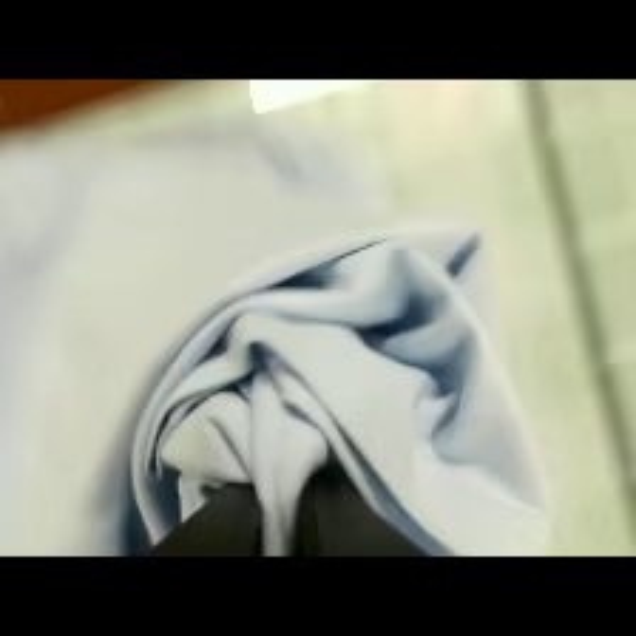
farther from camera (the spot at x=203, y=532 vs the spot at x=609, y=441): the spot at x=609, y=441
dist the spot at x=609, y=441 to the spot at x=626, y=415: 1.4 centimeters
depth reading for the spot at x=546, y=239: 32.2 centimeters
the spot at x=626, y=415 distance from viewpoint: 30.3 centimeters
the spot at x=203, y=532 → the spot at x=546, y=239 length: 25.3 centimeters
